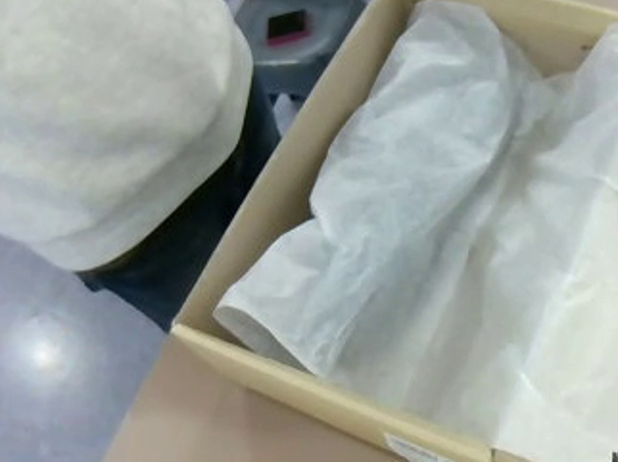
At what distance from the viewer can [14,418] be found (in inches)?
67.98

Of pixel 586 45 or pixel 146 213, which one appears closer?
pixel 586 45

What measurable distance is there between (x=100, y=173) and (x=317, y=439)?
1.074 feet

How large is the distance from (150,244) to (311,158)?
0.311 metres

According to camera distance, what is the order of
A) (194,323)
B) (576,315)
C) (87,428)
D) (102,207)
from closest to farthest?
(576,315) < (194,323) < (102,207) < (87,428)

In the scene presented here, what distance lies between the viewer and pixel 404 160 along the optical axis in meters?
0.477

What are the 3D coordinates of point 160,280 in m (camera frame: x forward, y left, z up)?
(0.801, 0.174, -0.055)

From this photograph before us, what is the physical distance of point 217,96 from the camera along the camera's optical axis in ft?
2.274

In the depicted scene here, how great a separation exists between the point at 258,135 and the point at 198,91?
0.163m

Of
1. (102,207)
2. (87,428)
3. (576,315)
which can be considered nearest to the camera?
(576,315)

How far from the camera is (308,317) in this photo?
42.0 centimetres

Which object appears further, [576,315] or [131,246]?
[131,246]

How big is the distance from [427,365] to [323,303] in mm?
113

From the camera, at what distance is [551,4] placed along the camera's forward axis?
18.84 inches

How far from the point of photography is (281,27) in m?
1.400

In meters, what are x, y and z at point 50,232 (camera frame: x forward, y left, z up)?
(0.674, 0.261, 0.003)

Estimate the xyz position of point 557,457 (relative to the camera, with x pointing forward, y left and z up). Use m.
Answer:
(0.328, -0.126, -0.116)

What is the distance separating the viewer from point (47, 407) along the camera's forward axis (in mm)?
1709

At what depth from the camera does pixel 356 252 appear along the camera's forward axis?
436 millimetres

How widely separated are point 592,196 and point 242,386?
11.50 inches

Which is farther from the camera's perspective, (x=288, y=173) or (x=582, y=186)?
(x=288, y=173)

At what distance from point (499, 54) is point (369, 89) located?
0.107 m

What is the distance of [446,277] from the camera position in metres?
0.520
